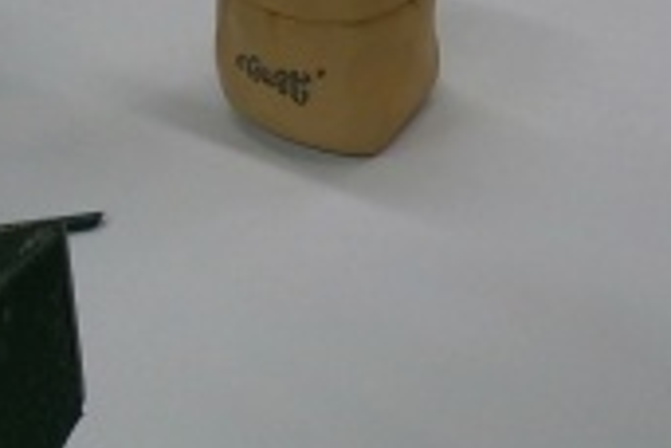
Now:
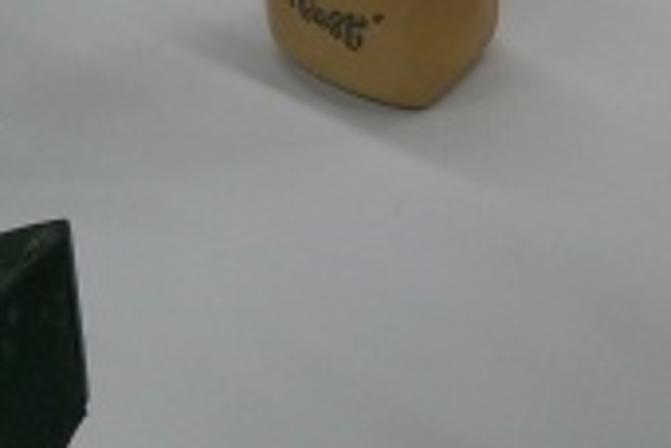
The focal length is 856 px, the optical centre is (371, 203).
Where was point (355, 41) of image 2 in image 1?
[301, 96]
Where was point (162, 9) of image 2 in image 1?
[119, 80]
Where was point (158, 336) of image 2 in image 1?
[126, 397]
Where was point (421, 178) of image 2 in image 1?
[375, 223]
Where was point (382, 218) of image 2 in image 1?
[339, 264]
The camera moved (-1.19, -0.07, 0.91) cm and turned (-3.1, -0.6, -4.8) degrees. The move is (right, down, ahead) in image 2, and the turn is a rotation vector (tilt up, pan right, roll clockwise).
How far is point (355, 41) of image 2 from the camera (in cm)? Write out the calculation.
Same point in image 1: (301, 96)
Lens distortion: small
With the camera's turn undone = (301, 96) rotated by (3.1, 0.6, 4.8) degrees = (321, 44)
Parallax in x = 321 − 355 = -34 px
Pixels from centre = 321 − 371 = -50 px
Depth = (focal length × move right − pixels from centre × move ahead) ÷ parallax = (856 × (-1.19) − (-50) × 0.91) ÷ (-34) = (-1018.64 − (-45.5)) ÷ (-34) = -973.14 ÷ (-34) = 28.6 cm
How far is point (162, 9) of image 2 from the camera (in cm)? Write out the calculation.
Same point in image 1: (119, 80)
Lens distortion: small
With the camera's turn undone = (119, 80) rotated by (3.1, 0.6, 4.8) degrees = (139, 12)
Parallax in x = 139 − 162 = -23 px
Pixels from centre = 139 − 371 = -232 px
Depth = (focal length × move right − pixels from centre × move ahead) ÷ parallax = (856 × (-1.19) − (-232) × 0.91) ÷ (-23) = (-1018.64 − (-211.12)) ÷ (-23) = -807.52 ÷ (-23) = 35.1 cm
